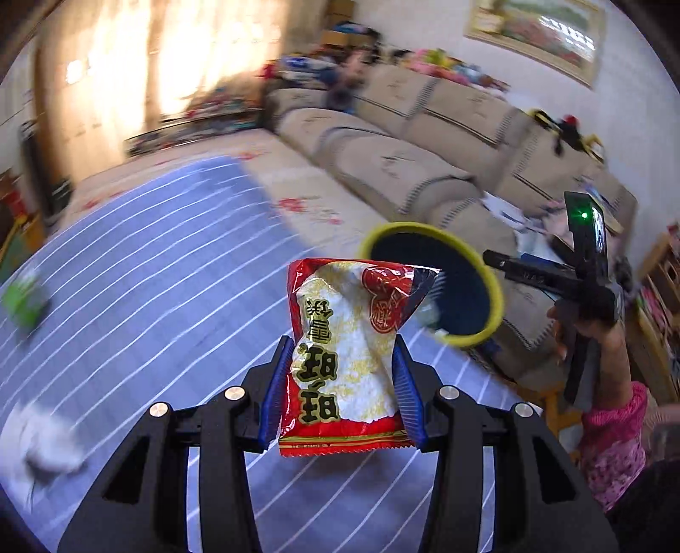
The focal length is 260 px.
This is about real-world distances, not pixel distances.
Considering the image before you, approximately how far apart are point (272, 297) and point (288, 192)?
1.22m

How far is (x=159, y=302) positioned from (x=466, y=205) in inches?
42.77

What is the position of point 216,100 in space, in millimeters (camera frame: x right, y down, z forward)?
(-1159, -1702, 1858)

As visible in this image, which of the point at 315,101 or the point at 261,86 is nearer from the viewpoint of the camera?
the point at 315,101

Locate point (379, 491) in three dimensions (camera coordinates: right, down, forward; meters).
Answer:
(0.028, 0.143, 0.133)

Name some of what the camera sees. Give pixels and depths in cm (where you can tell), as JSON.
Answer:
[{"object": "green bottle", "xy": [24, 300]}, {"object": "blue checked table", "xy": [149, 272], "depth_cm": 21.4}, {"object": "yellow-rimmed dark bin", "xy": [493, 289], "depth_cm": 36.4}, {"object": "crumpled paper towel", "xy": [43, 443]}]

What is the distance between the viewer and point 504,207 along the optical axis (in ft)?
3.32

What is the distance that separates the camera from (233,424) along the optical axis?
0.06 m

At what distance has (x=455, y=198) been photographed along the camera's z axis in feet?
3.46

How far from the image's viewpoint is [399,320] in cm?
10.9

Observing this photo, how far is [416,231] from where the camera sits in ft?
1.44

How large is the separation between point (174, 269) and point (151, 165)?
192.0 cm

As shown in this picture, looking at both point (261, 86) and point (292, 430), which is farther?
point (261, 86)

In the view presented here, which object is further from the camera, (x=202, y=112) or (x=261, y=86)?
(x=261, y=86)

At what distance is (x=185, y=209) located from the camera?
28.0cm

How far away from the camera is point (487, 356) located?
99.9 cm

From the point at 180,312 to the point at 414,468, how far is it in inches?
8.82

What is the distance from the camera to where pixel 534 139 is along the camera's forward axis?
98.8 centimetres
